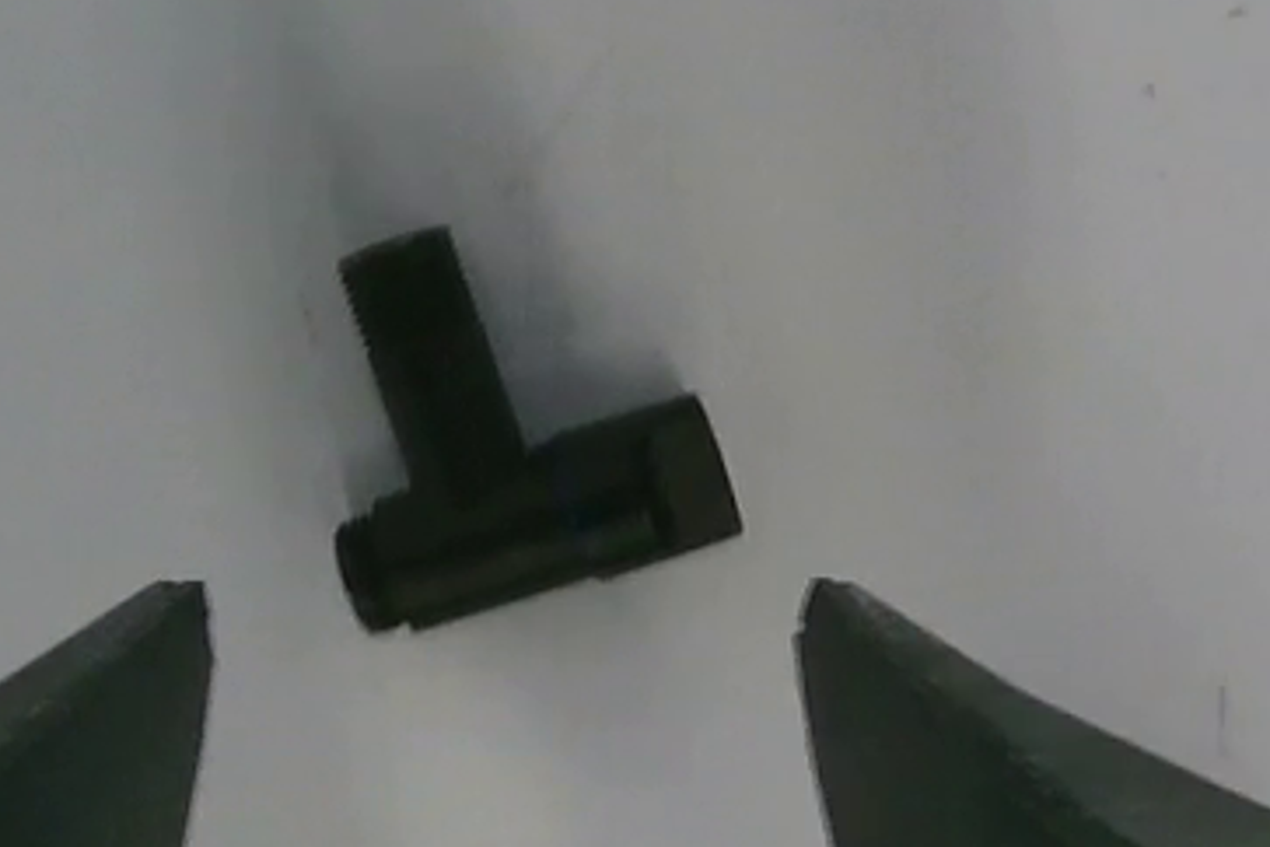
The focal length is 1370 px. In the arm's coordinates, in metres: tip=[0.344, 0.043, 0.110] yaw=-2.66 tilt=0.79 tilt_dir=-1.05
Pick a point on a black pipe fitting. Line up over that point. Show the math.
Black pipe fitting: at (502, 519)
Spot straight below the gripper: (525, 525)
Gap right in the image ≈ -0.004 m
Gap up in the image ≈ 0.001 m
Image right, in the arm's axes = (cos(yaw), sin(yaw)) = (cos(-2.66), sin(-2.66)) = (-0.886, -0.463)
Image up, in the arm's axes = (-sin(yaw), cos(yaw)) = (0.463, -0.886)
Move = gap right × image right + gap up × image up = -0.004 × (-0.886, -0.463) + 0.001 × (0.463, -0.886) = (0.004, 0.001) m
New position = tip + move = (0.344, 0.043) + (0.004, 0.001) = (0.348, 0.044) m
Distance to move = √(0.004² + 0.001²) = 0.004 m
Lined up before the move (within 0.02 m)? 0.004 < 0.02, so yes
